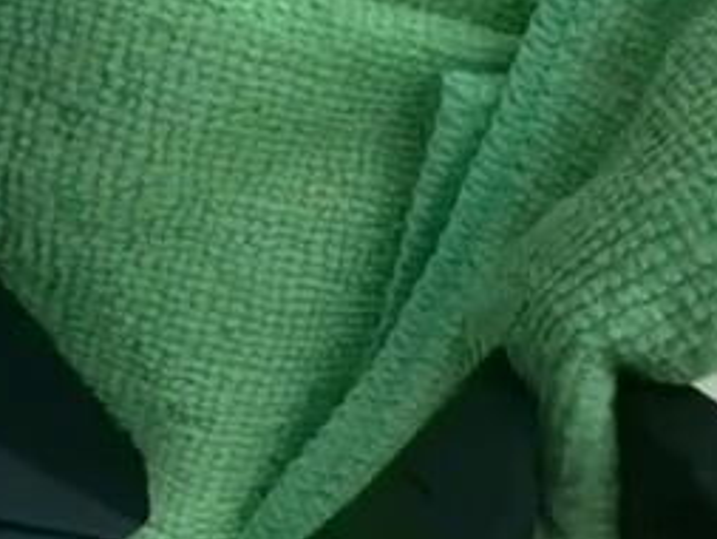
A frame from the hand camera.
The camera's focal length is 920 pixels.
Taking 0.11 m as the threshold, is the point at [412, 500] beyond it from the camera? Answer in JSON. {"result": false}
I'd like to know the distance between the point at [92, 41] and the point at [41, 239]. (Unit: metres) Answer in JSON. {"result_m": 0.024}
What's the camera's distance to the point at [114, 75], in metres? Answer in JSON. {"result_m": 0.109}
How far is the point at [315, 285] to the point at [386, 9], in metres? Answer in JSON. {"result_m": 0.034}
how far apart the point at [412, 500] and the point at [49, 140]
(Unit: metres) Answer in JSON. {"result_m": 0.065}
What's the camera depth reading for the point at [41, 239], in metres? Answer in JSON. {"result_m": 0.114}
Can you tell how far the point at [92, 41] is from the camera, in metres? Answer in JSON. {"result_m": 0.108}
